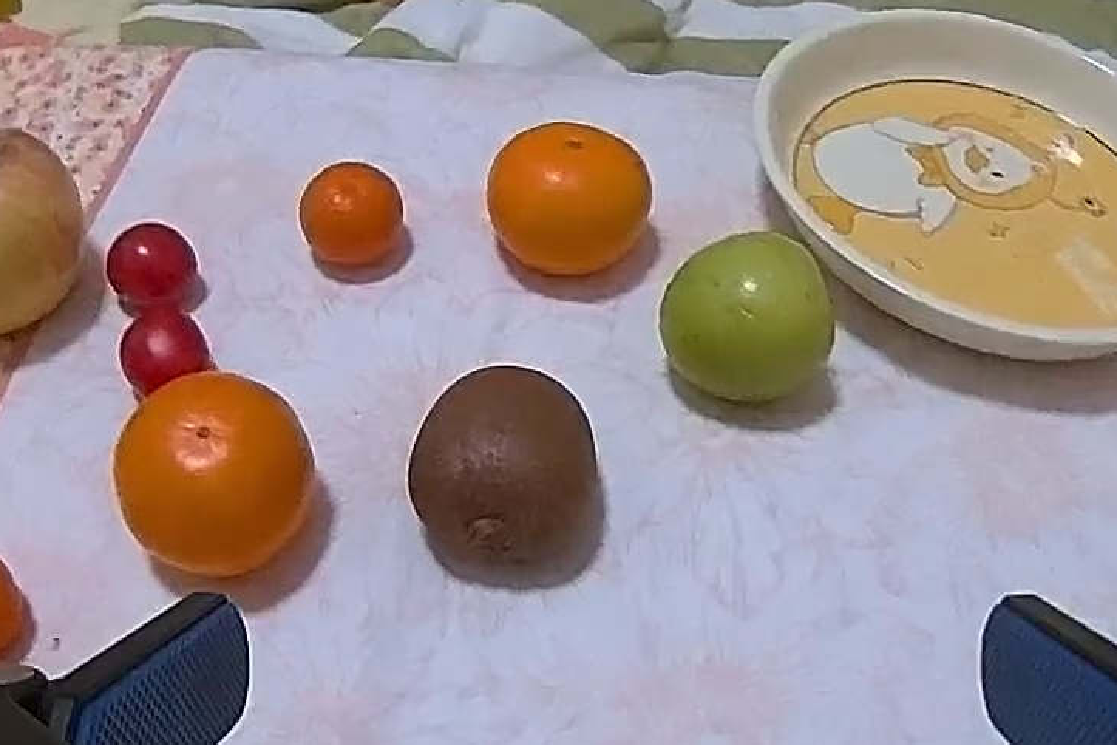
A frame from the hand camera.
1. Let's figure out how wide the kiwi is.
About 5.3 cm.
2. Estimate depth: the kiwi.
Its depth is about 31.2 cm.
